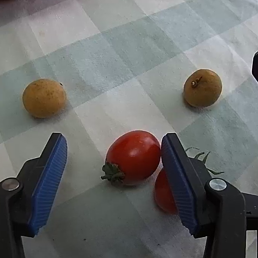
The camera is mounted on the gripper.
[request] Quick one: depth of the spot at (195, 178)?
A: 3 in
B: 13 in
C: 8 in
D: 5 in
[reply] A
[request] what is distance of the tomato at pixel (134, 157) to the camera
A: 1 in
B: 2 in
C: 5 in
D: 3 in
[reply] C
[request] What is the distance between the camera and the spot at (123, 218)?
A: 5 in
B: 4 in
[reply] A
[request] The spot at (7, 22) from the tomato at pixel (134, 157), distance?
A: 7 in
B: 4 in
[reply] A
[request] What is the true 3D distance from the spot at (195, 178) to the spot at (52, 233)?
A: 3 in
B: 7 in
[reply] A
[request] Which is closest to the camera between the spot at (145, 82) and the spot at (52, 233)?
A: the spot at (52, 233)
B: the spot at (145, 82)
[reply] A
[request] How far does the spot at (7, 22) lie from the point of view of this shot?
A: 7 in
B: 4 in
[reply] A
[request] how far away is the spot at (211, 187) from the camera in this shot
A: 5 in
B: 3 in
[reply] B
